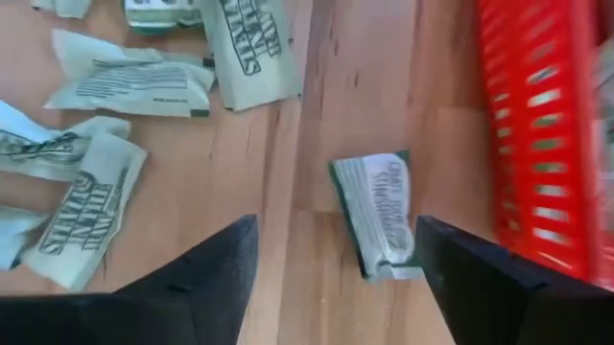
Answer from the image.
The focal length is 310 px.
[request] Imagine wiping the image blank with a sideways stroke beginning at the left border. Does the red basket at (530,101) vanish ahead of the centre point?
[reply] no
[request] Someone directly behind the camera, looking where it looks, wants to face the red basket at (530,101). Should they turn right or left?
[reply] right
